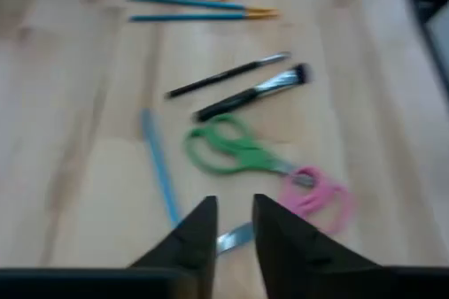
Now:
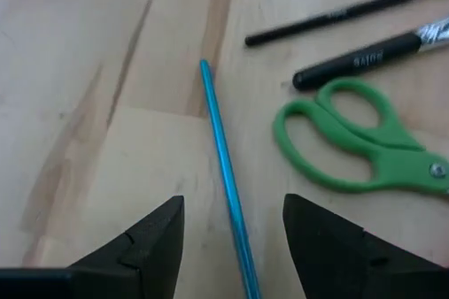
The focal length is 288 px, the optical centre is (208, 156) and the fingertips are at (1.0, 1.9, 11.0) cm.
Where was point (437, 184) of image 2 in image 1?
[267, 165]
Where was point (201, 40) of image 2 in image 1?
[141, 94]
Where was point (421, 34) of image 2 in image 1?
[256, 88]
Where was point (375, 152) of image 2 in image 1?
[237, 152]
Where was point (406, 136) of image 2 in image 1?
[252, 143]
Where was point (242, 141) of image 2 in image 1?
[167, 153]
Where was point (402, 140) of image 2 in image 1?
[251, 145]
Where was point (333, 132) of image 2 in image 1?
[216, 143]
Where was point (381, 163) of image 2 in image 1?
[240, 157]
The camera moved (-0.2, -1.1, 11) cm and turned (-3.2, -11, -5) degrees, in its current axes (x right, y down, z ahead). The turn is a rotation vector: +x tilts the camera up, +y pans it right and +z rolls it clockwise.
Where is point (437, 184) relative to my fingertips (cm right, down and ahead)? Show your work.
Match in image 1: (267, 165)
Lens distortion: small
Without the rotation = (267, 165) rotated by (3.2, 11, 5) degrees = (327, 157)
Parallax in x = 327 - 437 = -110 px
Pixels from centre = 327 - 208 = 119 px
Depth = (focal length * move right - pixels from centre * move ahead) / parallax = (288 * (-0.2) - 119 * 11) / (-110) = (-57.6 - 1309) / (-110) = -1366.6 / (-110) = 12.4 cm
Right of the camera = (x - centre x) * depth / focal length = (437 - 208) * 12.4 / 288 = 9.9 cm
Down from the camera = (y - centre y) * depth / focal length = (184 - 156) * 12.4 / 288 = 1.2 cm
Offset = (right, down, depth) - fingertips = (9.9, 1.2, 12.4) - (1.0, 1.9, 11.0) = (8.9, -0.7, 1.4) cm
Between the fingers? no
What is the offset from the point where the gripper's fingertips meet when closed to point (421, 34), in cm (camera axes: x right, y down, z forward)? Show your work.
Match in image 1: (256, 88)
Lens distortion: small
Without the rotation = (256, 88) rotated by (3.2, 11, 5) degrees = (324, 74)
Parallax in x = 324 - 421 = -97 px
Pixels from centre = 324 - 208 = 116 px
Depth = (focal length * move right - pixels from centre * move ahead) / parallax = (288 * (-0.2) - 116 * 11) / (-97) = (-57.6 - 1276) / (-97) = -1333.6 / (-97) = 13.7 cm
Right of the camera: about 10.3 cm
Down from the camera: about -5.9 cm
Offset = (right, down, depth) - fingertips = (10.3, -5.9, 13.7) - (1.0, 1.9, 11.0) = (9.3, -7.8, 2.7) cm
Between the fingers? no
